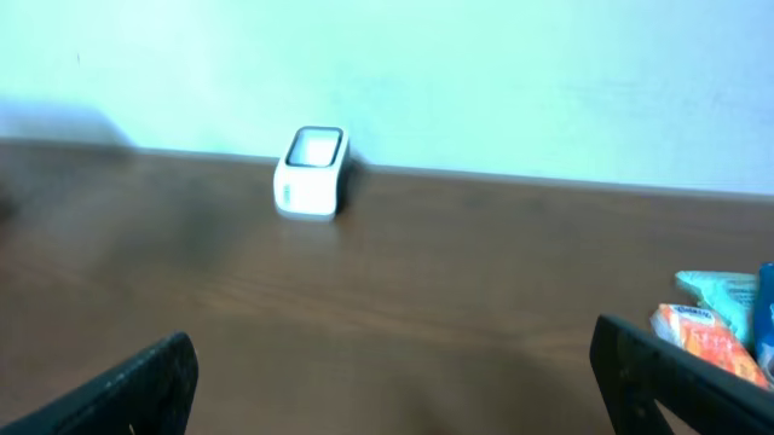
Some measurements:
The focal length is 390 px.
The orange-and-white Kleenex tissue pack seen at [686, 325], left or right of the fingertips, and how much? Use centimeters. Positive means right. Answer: +26.8
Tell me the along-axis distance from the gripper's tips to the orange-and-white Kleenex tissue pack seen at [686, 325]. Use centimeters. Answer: 20.4
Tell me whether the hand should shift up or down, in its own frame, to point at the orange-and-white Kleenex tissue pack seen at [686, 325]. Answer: down
